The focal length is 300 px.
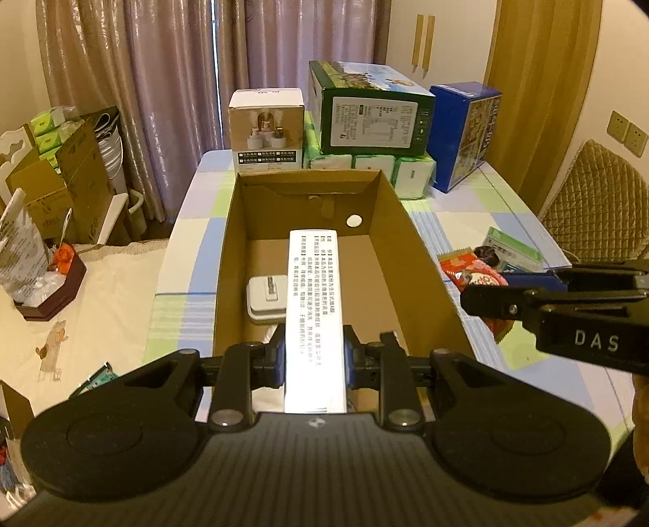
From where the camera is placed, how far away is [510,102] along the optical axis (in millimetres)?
678

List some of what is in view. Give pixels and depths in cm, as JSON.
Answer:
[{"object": "open cardboard box", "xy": [422, 260], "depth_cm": 32.1}, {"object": "long white printed box", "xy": [314, 308], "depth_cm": 13.6}, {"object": "white charger", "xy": [264, 298], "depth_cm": 37.9}]

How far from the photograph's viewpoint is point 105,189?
1.079 meters

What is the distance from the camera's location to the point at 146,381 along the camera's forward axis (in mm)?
75

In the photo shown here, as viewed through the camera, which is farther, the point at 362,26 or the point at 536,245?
the point at 362,26

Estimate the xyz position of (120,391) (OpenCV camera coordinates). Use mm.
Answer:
(-51, 35, 61)

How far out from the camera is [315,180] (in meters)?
0.428

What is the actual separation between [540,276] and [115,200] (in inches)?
58.60

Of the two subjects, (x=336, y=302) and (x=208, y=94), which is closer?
(x=336, y=302)

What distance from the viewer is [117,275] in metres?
0.763

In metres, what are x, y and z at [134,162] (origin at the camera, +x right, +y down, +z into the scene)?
(-1.000, -0.518, 1.381)

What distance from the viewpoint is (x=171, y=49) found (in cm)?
108.6

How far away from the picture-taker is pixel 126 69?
1037 millimetres

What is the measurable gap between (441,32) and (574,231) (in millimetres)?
838

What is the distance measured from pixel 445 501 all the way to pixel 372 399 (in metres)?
0.314

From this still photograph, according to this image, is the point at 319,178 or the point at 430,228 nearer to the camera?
the point at 319,178

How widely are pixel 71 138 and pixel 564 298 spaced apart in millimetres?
1284

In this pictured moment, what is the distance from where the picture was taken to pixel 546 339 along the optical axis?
9.5 cm
